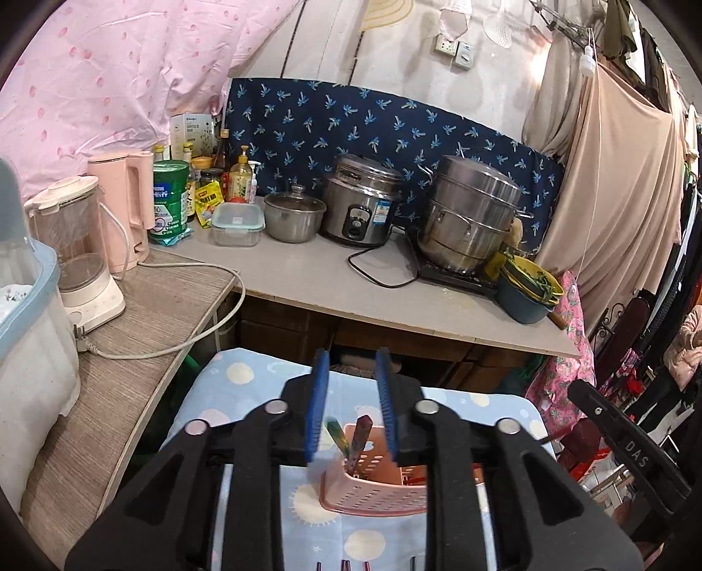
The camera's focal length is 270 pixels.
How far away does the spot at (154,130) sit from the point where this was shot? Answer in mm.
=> 530 millimeters.
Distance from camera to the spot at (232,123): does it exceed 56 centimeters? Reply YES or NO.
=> YES.
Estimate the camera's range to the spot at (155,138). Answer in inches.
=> 21.7 inches.
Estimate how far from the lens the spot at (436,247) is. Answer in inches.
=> 30.1 inches.
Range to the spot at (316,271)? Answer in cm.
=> 67.3 centimeters.
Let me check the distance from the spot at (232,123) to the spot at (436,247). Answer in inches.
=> 36.3 inches.
